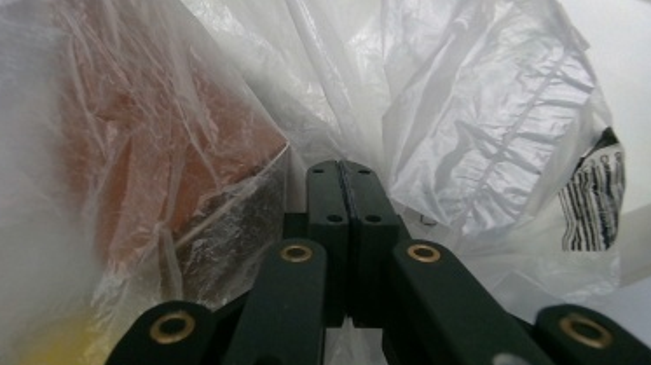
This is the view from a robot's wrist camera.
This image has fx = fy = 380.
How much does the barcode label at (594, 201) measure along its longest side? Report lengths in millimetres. Around 35 mm, longest side.
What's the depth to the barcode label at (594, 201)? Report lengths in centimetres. I'd estimate 12.5 cm.
